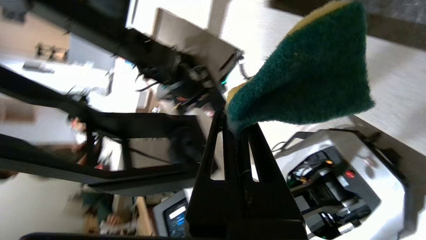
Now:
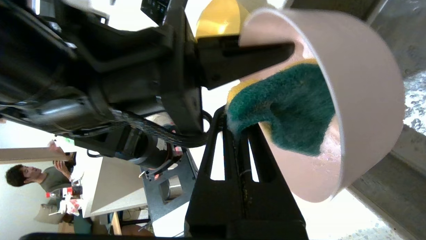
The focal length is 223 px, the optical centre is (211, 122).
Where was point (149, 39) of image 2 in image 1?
out of view
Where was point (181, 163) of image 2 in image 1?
[211, 93]
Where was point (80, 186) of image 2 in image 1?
[108, 166]
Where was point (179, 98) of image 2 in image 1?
moved
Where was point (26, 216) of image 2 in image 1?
[54, 208]
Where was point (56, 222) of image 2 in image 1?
[81, 215]
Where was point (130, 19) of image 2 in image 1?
out of view
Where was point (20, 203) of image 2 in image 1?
[49, 195]
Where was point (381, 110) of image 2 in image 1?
out of view
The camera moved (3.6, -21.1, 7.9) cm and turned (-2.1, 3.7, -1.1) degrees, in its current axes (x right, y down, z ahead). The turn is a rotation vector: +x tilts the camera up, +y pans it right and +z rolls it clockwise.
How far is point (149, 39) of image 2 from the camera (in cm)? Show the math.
Match in image 1: out of view, so can't triangulate
Estimated depth: about 15.6 cm
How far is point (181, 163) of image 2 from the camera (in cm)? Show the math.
Match in image 1: (211, 93)
Lens distortion: small
Corrected for the turn = (211, 93) rotated by (2.1, -3.7, 1.1) degrees = (197, 84)
Parallax in y = 84 - 163 = -79 px
Pixels from centre = 84 - 122 = -38 px
Depth = (focal length * move down - pixels from centre * move ahead) / parallax = (223 * (-21.1) - (-38) * 7.9) / (-79) = (-4705.3 - (-300.2)) / (-79) = -4405.1 / (-79) = 55.8 cm
